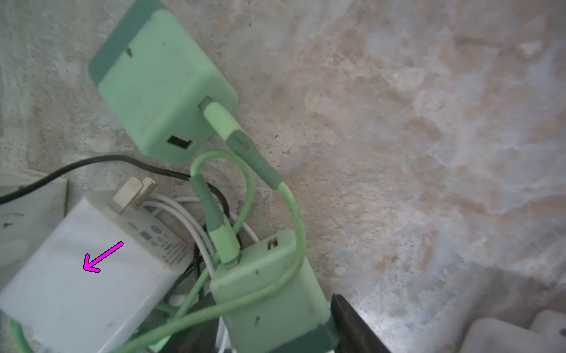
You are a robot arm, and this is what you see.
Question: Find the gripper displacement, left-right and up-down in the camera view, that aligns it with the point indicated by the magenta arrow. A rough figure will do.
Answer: 76 mm to the left; 24 mm up

